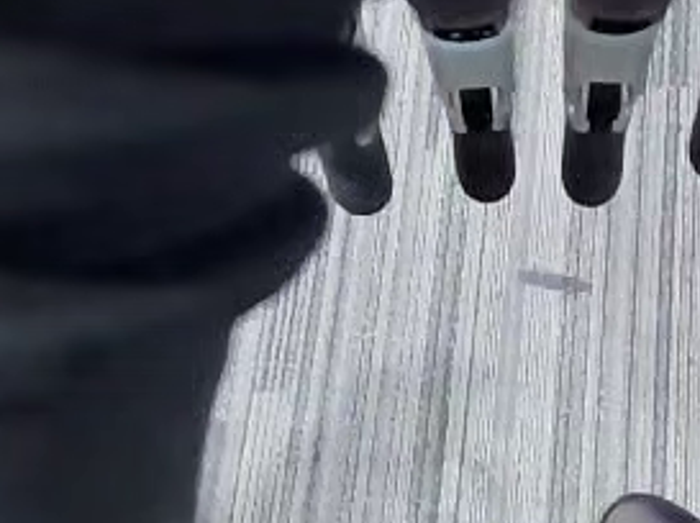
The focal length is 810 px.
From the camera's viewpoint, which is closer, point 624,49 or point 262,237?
point 262,237

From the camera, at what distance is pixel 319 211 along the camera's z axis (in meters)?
0.063

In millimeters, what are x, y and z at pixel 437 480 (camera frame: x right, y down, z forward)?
(65, 165, 608)

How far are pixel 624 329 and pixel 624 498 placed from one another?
4.80 inches

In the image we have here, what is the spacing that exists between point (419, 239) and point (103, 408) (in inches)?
23.68

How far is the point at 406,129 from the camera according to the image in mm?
676

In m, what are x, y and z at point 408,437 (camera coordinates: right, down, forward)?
(0.045, 0.135, 0.622)

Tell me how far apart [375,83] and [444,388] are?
0.572m

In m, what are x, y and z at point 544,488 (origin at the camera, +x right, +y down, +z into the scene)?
(0.141, 0.166, 0.578)

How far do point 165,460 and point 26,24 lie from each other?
30 mm

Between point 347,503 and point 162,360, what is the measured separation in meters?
0.602

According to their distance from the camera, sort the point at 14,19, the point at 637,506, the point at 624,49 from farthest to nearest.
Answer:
the point at 637,506
the point at 624,49
the point at 14,19

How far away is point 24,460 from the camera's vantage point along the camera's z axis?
5.3 cm

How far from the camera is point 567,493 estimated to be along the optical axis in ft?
1.876

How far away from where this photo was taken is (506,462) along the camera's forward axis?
592 millimetres

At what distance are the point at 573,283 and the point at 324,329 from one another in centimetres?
20.3

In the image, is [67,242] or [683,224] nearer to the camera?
[67,242]

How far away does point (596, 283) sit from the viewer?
0.597 metres

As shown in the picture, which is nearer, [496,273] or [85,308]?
[85,308]

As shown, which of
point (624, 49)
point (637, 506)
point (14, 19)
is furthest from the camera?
point (637, 506)

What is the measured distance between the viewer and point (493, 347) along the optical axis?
61.2cm

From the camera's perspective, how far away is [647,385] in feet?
1.872

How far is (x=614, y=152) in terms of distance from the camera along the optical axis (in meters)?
0.172
